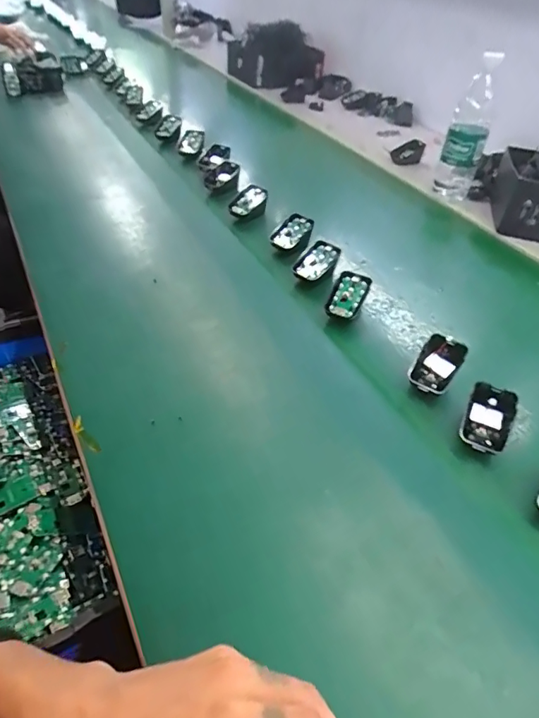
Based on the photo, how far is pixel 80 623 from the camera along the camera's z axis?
1.249 feet

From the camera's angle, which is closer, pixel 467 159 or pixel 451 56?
pixel 467 159

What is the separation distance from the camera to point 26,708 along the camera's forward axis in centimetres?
24.2

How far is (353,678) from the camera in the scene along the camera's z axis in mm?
315

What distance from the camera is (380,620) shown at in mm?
335

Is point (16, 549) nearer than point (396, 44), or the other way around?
point (16, 549)

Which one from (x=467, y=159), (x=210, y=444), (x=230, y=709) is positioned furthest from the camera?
(x=467, y=159)

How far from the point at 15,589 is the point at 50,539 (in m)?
0.053

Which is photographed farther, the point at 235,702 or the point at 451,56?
the point at 451,56

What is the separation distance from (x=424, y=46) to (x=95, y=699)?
161.5 cm

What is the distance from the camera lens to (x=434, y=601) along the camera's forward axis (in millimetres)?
338

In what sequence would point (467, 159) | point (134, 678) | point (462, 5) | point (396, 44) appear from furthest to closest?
point (396, 44) → point (462, 5) → point (467, 159) → point (134, 678)

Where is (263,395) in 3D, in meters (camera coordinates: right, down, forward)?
(-0.006, 0.039, 0.488)

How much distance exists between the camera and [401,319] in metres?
0.597

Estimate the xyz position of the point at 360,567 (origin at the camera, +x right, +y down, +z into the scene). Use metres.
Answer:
(0.072, 0.165, 0.365)

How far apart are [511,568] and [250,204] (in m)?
0.615

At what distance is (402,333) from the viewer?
579 mm

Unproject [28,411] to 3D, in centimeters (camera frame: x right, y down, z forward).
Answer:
(-30.7, 6.7, 58.6)

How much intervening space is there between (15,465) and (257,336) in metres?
0.319

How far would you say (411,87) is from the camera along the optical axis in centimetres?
135.1

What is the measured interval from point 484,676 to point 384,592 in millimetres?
78

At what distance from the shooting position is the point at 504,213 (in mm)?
759

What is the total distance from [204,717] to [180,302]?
0.508 metres
